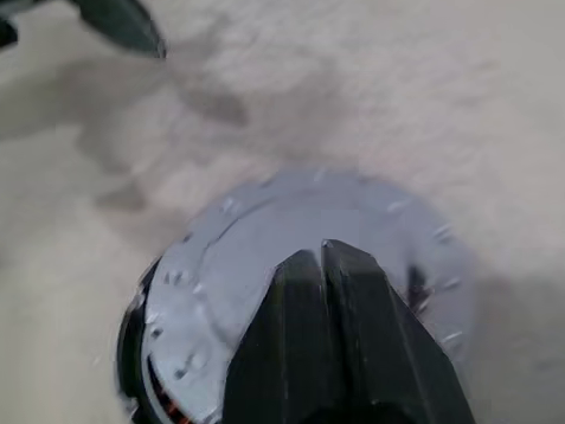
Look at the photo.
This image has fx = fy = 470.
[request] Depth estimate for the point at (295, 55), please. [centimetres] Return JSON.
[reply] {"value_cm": 30.1}
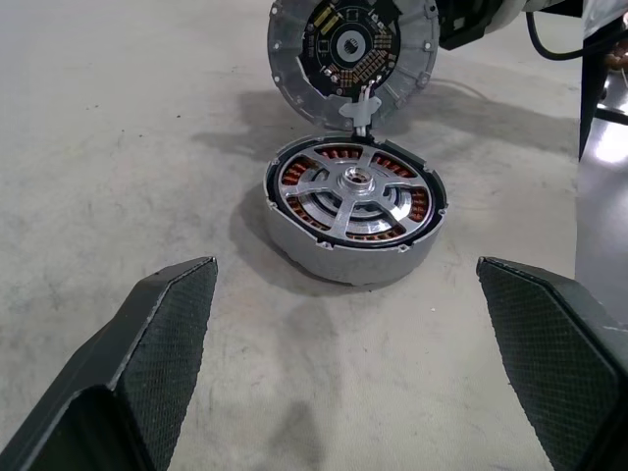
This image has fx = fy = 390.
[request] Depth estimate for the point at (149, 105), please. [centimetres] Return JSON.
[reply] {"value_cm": 29.4}
